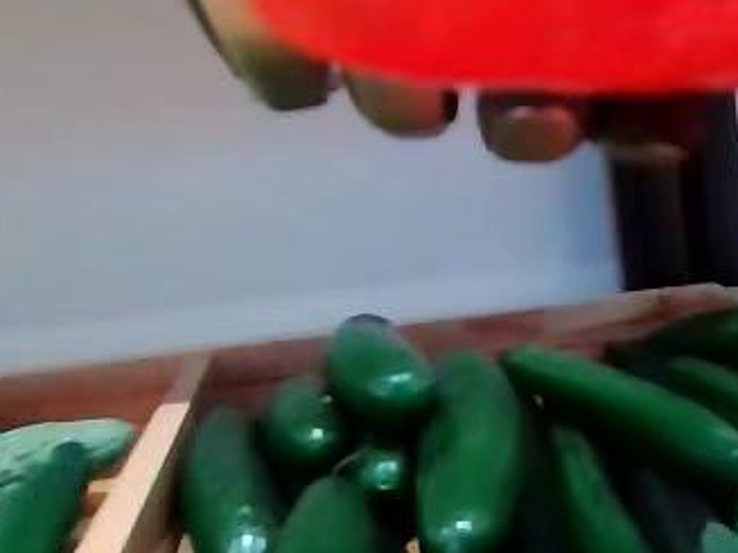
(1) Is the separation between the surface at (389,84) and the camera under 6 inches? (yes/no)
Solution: yes
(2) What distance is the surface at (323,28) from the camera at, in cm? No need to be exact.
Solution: 7 centimeters from the camera.
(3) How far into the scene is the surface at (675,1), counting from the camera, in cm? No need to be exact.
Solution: Roughly 7 centimeters.
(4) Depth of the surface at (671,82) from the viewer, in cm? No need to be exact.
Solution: I'd say 8 centimeters.
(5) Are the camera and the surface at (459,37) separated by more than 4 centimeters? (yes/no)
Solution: yes
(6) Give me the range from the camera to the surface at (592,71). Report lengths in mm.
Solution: Maybe 73 millimeters.
